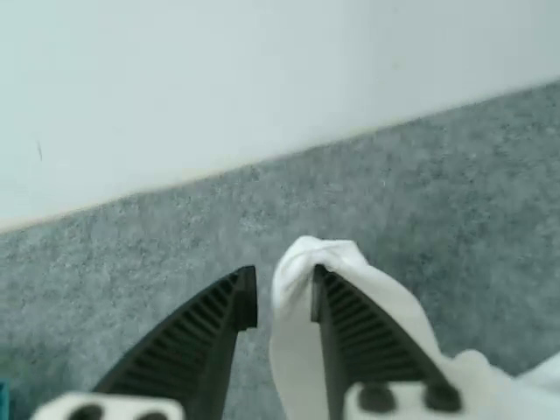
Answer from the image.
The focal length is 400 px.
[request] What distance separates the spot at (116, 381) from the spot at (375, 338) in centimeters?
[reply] The 3D distance between the spot at (116, 381) and the spot at (375, 338) comes to 6 cm.
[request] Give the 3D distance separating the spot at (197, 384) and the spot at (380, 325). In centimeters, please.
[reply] The spot at (197, 384) and the spot at (380, 325) are 5 cm apart.
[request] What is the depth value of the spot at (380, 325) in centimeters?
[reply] The depth of the spot at (380, 325) is 10 cm.
